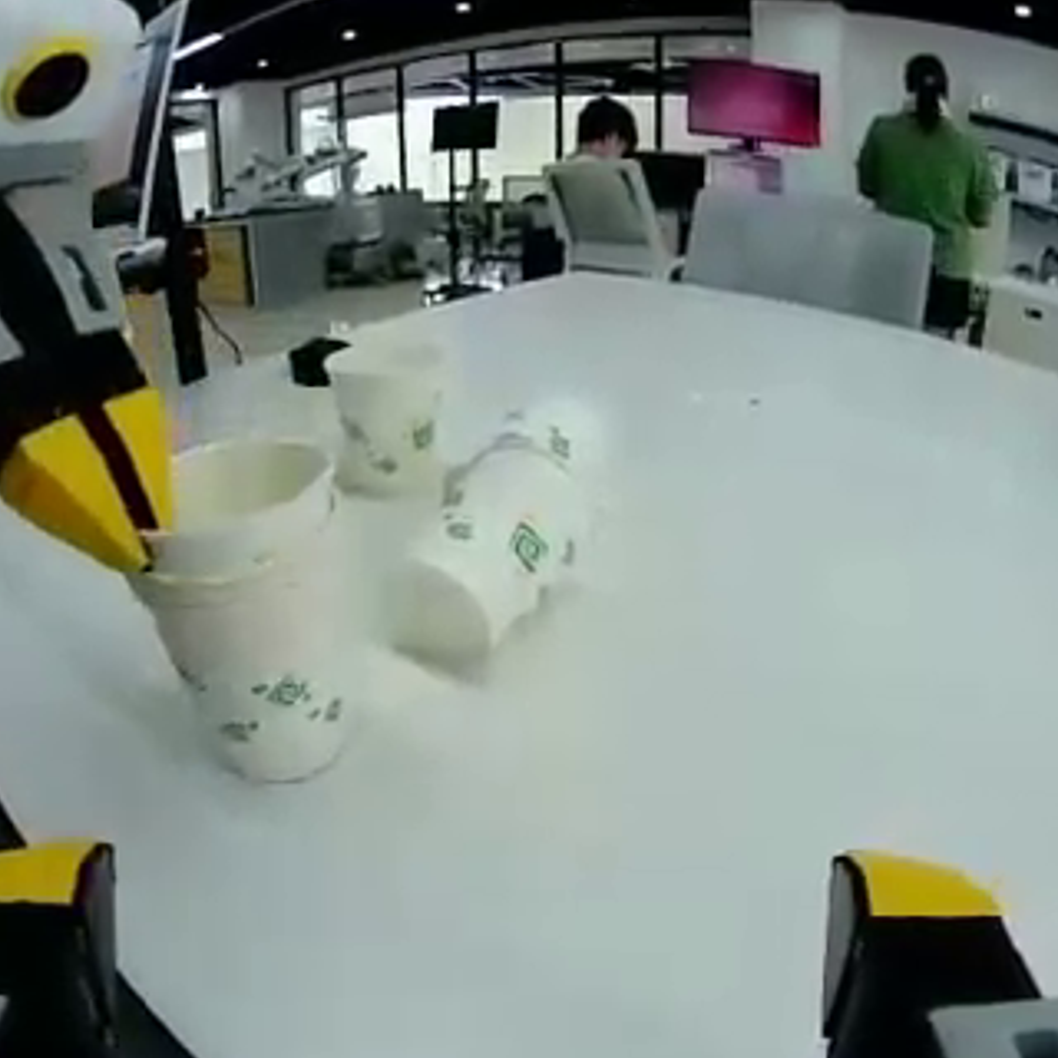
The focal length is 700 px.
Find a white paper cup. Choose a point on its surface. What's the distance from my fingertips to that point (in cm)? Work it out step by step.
Where the fingertips would meet: pixel (522, 798), depth ≈ 12.8 cm
White paper cup: pixel (385, 381), depth ≈ 39.7 cm
Ahead = object depth − fingertip depth = 39.7 − 12.8 = 26.9 cm
Right of the fingertips ≈ -5.7 cm
Down from the fingertips ≈ -13.2 cm
Distance = √(ahead² + right² + down²) = √(26.9² + (-5.7)² + (-13.2)²) = 30.5 cm
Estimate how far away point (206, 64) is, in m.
4.680
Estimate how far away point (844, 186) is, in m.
3.728
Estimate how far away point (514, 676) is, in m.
0.287
